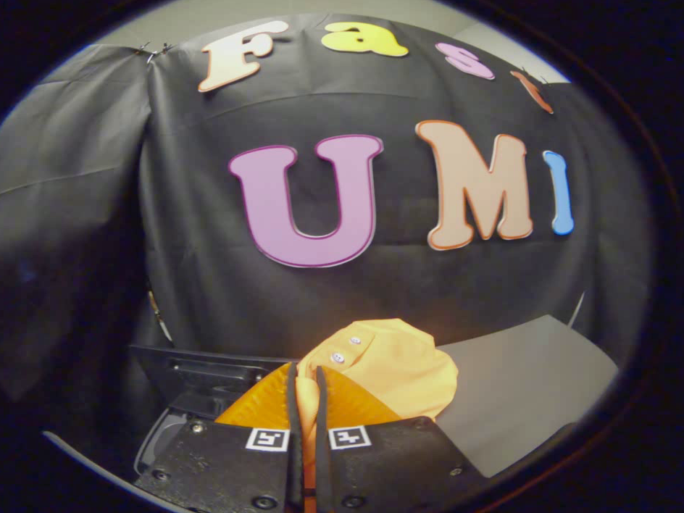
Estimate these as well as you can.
Input: The surface at column 215, row 209 from the surface at column 149, row 169, distance?
Output: 0.203 metres
Input: From the surface at column 228, row 182, how far is the surface at column 139, row 357?
Output: 0.456 metres
Input: Along the viewing direction, how far away is the surface at column 356, row 177?
Output: 0.436 metres
Input: what depth is the surface at column 215, row 209 at
Output: 0.476 metres
